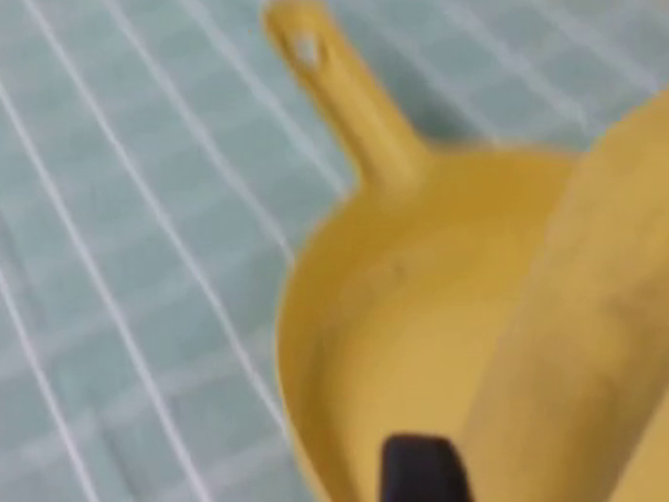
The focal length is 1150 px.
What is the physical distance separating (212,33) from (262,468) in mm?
252

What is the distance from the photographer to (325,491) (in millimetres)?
406

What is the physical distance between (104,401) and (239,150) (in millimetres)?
140

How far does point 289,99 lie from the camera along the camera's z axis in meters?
0.55

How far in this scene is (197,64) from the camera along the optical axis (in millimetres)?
573

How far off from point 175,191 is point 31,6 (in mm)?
175

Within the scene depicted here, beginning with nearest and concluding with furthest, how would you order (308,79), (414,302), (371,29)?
1. (414,302)
2. (308,79)
3. (371,29)

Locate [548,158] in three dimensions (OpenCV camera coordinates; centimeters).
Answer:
(9.0, -3.9, 49.7)

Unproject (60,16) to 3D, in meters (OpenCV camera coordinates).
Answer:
(-0.148, -0.127, 0.611)

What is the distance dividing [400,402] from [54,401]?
0.445 ft

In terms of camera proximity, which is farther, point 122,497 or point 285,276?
point 285,276

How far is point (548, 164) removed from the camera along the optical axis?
49.6cm

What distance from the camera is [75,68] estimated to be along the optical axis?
58.2 cm

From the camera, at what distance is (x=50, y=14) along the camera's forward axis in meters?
0.61

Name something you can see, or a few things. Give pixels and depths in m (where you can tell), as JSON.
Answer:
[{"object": "dustpan", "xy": [406, 301], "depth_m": 0.469}, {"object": "brush handle", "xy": [637, 279]}]

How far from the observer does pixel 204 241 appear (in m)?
0.50

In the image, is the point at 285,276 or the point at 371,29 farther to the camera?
the point at 371,29

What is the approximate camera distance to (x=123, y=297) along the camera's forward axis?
48.3 cm
